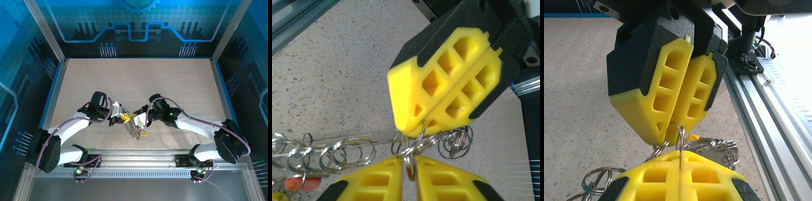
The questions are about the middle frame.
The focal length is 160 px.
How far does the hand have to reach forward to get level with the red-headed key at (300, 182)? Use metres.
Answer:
0.04 m
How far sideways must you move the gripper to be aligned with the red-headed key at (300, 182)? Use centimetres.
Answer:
left by 11 cm
